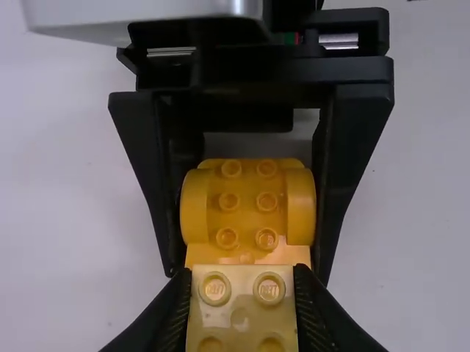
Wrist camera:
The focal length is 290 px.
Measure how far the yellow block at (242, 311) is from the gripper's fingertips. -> 1.0 centimeters
